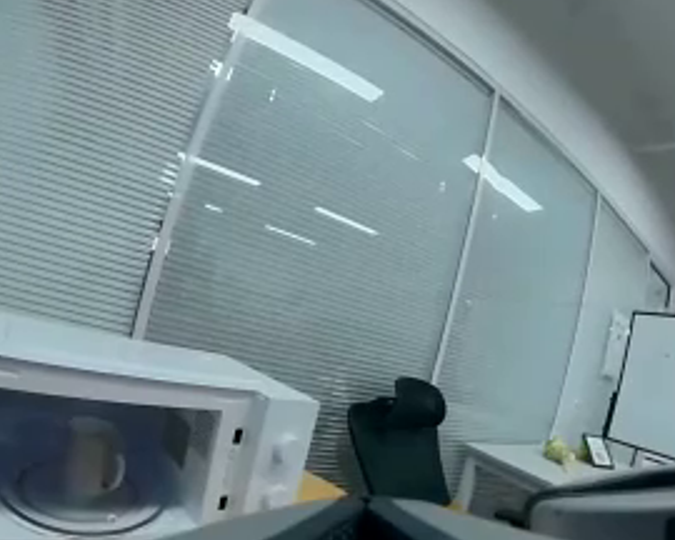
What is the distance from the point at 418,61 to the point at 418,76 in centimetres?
7.2

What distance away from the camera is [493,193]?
1.642 meters

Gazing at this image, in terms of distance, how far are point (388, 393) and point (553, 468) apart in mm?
837

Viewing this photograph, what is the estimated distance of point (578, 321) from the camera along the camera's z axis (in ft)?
6.668

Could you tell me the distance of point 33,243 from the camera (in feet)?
2.778

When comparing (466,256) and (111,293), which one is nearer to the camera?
(111,293)

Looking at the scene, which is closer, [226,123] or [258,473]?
[258,473]

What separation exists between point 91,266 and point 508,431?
6.307 feet

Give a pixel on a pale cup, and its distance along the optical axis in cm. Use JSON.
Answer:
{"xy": [88, 461], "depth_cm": 40.4}

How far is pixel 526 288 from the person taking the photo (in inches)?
69.16

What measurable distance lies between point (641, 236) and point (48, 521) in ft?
11.757

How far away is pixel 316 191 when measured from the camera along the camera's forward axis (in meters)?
1.231

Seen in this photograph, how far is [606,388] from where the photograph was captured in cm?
227.6

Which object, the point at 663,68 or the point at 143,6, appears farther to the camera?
the point at 663,68

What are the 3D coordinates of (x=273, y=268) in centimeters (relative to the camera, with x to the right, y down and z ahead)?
(-19.6, -0.5, 115.7)

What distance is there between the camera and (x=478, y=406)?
159.4cm

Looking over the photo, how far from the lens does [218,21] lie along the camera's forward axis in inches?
42.64

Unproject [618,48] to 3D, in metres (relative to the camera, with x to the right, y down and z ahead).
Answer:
(1.926, -1.618, 2.109)
